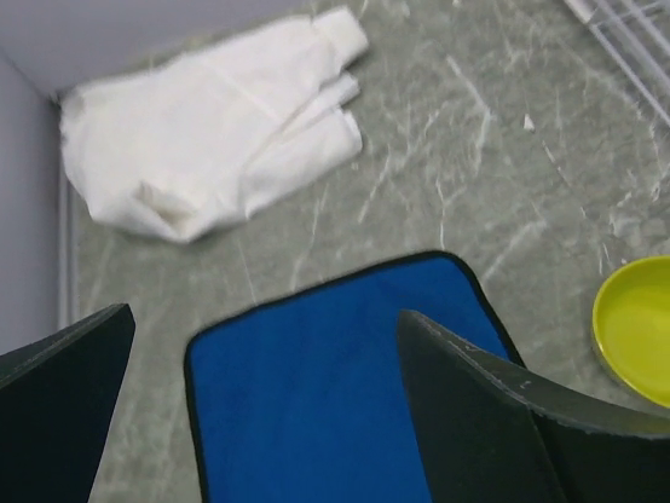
The blue cloth at (308, 457) lies to the gripper's right.
The estimated depth of the yellow bowl at (630, 313) from the camera is 14.7 inches.
Looking down the gripper's axis, the fingertips are behind the white cloth at (179, 149) by 14.0 inches.
The lateral shift required before the jaws line up with the white cloth at (179, 149) is 4.5 inches left.
